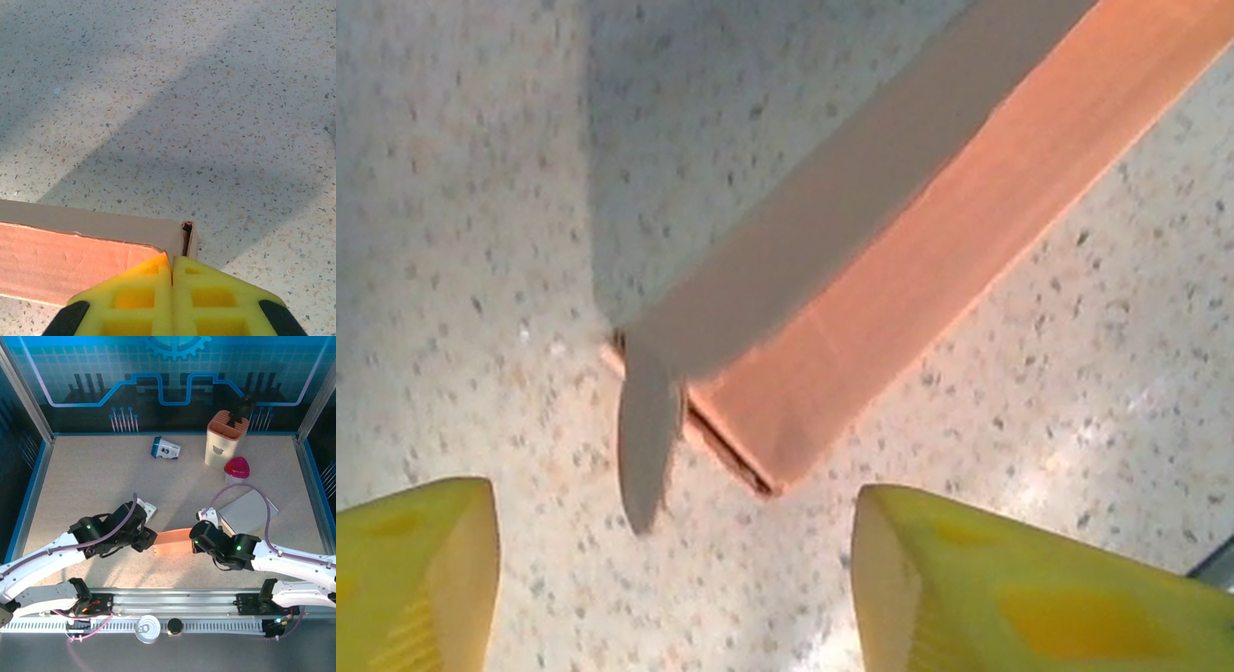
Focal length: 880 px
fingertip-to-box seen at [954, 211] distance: 0.096 metres
